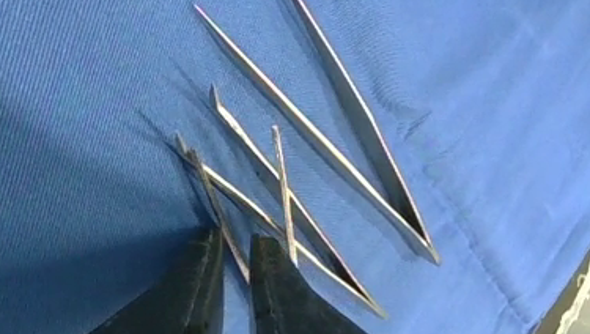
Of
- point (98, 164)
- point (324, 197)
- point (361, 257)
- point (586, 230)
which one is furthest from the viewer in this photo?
point (586, 230)

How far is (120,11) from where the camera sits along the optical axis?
0.360ft

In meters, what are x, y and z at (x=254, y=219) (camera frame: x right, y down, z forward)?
(-0.010, 0.012, 0.156)

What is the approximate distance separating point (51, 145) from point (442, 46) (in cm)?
11.7

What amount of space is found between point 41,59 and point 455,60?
127 mm

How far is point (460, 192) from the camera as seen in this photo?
23.1 centimetres

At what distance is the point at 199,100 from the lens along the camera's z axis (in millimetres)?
130

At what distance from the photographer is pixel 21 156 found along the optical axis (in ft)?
0.345

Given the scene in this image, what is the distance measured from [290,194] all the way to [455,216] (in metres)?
0.099

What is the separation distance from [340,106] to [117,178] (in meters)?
0.063

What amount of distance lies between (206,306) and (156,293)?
0.039ft

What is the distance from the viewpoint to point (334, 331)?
90mm

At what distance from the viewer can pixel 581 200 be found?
1.094ft

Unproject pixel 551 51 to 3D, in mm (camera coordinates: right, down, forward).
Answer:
(89, -40, 244)

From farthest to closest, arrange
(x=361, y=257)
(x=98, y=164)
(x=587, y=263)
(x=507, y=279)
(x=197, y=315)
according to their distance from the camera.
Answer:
(x=587, y=263), (x=507, y=279), (x=361, y=257), (x=98, y=164), (x=197, y=315)

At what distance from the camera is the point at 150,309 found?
0.096m

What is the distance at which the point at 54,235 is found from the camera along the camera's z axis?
11.6cm

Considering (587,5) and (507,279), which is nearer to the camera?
(587,5)

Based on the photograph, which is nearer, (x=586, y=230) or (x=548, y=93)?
(x=548, y=93)

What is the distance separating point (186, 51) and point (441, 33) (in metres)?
0.087

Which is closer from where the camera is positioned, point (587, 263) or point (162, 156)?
point (162, 156)

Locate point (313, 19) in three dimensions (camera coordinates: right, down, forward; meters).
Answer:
(0.004, -0.030, 0.141)

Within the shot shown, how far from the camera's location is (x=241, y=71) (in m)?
0.136
